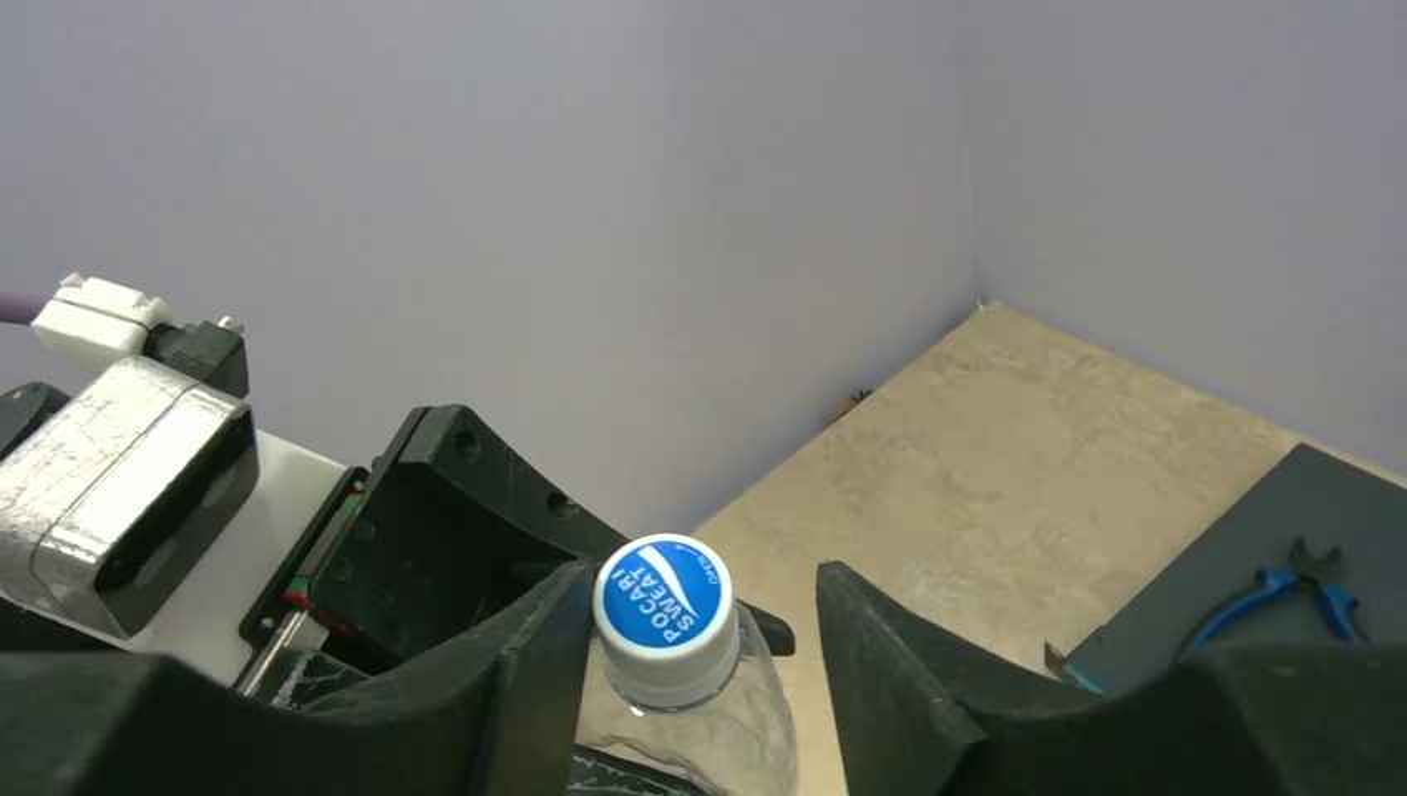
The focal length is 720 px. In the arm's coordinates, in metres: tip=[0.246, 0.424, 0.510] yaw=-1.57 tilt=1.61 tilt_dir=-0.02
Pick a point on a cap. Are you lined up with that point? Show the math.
Cap: at (661, 597)
Spot straight below the gripper: (711, 596)
Offset right in the image ≈ -0.010 m
Offset up in the image ≈ -0.001 m
Image right, in the arm's axes = (cos(yaw), sin(yaw)) = (cos(-1.57), sin(-1.57)) = (0.001, -1.000)
Image up, in the arm's axes = (-sin(yaw), cos(yaw)) = (1.000, 0.001)
Move = offset right * image right + offset up * image up = -0.010 * (0.001, -1.000) + (-0.001) * (1.000, 0.001) = (-0.001, 0.010) m
Target = tip + move = (0.246, 0.424) + (-0.001, 0.010) = (0.245, 0.434) m
Length of the move = sqrt((-0.001)^2 + 0.010^2) = 0.010 m
Lined up (within 0.02 m)? 0.010 < 0.02, so yes
